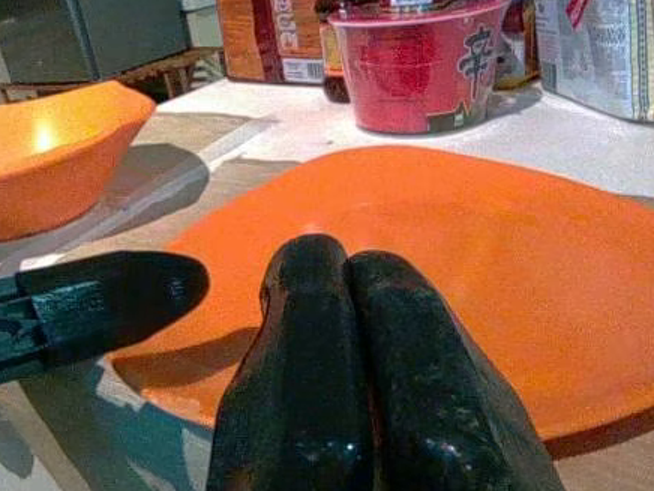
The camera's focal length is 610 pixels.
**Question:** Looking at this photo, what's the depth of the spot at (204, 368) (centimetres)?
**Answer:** 20.7 centimetres

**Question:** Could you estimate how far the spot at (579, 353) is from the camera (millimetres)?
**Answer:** 196 millimetres

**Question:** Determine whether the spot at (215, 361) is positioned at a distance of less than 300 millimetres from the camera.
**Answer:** yes

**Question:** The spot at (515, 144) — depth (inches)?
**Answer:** 15.7 inches

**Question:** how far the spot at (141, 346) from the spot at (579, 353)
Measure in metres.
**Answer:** 0.149 metres

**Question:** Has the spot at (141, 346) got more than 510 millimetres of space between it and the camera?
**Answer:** no

